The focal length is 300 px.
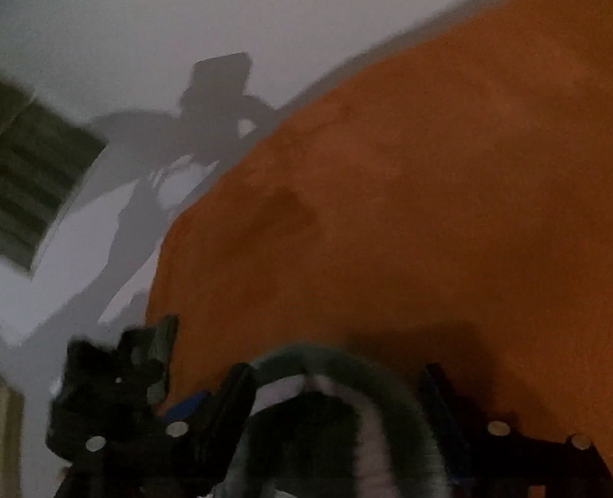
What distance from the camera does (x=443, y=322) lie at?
0.585ft

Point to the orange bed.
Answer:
(485, 201)

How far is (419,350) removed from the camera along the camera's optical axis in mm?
181

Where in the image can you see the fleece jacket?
(337, 471)

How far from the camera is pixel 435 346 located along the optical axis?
17.4cm

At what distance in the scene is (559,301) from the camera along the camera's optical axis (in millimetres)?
124

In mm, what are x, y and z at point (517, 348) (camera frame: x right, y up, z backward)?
(117, -53, -132)

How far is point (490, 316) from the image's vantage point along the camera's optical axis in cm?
15.6

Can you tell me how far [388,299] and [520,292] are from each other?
0.329ft

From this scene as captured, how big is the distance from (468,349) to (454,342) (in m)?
0.011

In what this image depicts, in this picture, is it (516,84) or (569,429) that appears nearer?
(569,429)

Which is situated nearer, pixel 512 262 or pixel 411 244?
pixel 512 262

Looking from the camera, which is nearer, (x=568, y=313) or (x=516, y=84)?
(x=568, y=313)

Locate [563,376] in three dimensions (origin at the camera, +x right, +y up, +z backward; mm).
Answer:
(132, -62, -104)

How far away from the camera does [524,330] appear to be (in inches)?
5.30

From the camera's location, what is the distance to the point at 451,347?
0.165 m

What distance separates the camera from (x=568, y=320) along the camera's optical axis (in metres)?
0.116

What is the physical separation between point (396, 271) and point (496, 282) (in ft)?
0.271

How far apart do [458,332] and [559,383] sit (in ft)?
0.240
